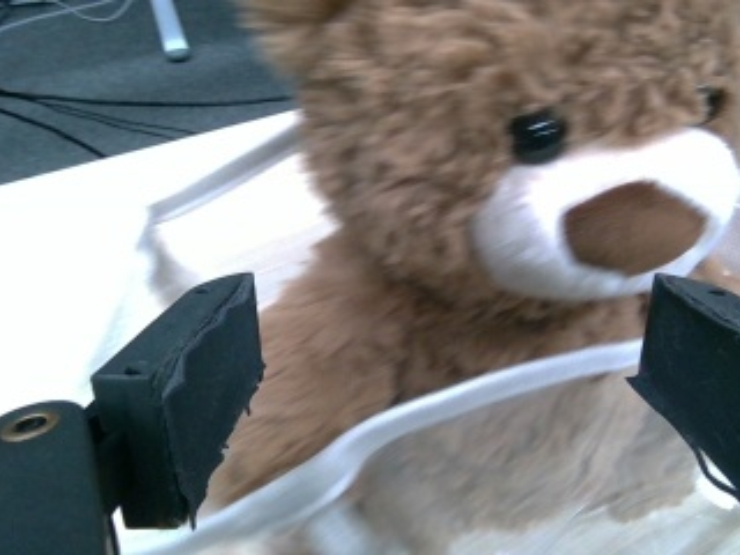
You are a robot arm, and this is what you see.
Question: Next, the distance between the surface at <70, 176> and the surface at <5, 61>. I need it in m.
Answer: 1.516 m

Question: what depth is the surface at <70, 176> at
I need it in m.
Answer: 0.416 m

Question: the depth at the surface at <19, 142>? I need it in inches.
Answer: 53.5 in

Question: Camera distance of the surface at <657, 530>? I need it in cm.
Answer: 26.6 cm

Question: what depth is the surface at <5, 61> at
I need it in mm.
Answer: 1554 mm

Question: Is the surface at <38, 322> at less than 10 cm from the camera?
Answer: no

